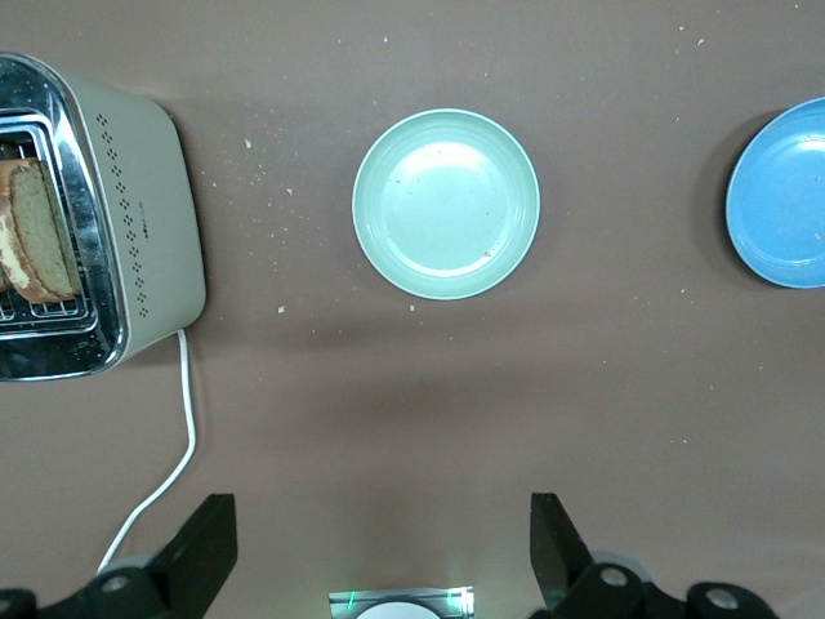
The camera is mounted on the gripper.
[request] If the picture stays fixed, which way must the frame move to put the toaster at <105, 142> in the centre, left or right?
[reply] left
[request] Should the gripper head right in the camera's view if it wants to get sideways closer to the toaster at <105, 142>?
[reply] no
